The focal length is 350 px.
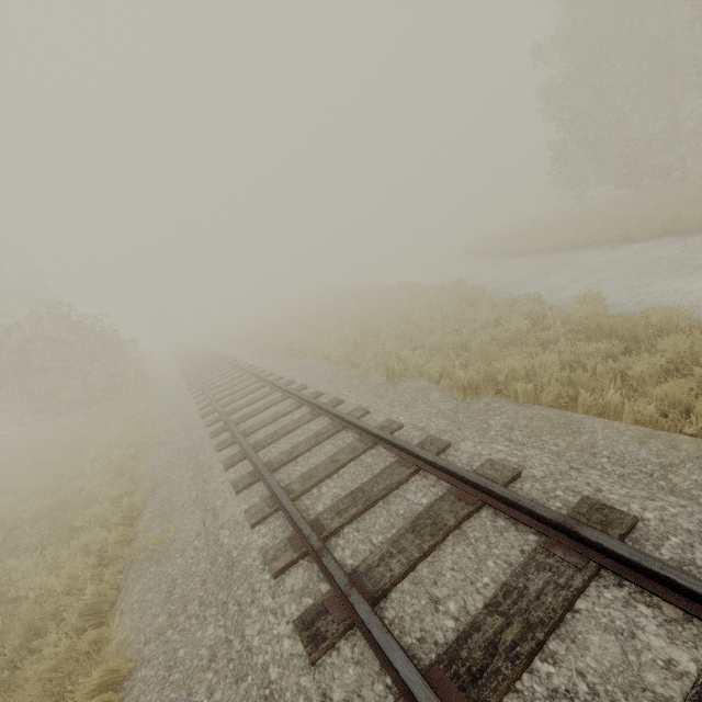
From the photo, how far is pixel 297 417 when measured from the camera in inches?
284

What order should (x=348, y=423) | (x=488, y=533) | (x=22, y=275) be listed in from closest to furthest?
(x=488, y=533) → (x=348, y=423) → (x=22, y=275)

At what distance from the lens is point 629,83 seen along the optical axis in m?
18.4

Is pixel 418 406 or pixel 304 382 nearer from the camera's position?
pixel 418 406

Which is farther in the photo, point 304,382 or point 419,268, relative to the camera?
point 419,268

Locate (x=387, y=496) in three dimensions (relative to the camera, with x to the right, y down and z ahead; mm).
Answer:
(418, 1652, 3990)

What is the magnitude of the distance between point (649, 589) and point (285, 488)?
12.4 ft

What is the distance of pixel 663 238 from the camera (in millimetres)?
13070

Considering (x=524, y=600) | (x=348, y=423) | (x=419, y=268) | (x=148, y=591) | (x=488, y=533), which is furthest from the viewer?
(x=419, y=268)

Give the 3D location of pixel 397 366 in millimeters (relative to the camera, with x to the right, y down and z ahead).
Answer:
(1036, 353, 7801)

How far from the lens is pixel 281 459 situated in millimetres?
5621

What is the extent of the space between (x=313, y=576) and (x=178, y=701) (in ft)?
4.37

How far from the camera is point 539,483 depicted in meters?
3.40

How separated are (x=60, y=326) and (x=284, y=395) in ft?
45.0

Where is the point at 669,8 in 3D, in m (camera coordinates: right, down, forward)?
(16.26, -17.49, 17.91)

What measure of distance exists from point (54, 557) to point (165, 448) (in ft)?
9.47

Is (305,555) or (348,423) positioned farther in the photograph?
(348,423)

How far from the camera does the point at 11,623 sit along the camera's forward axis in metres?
4.70

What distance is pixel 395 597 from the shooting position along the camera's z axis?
283 centimetres

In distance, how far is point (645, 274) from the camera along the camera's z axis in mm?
10328

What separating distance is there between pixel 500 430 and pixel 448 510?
1690mm

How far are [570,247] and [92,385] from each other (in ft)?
78.7
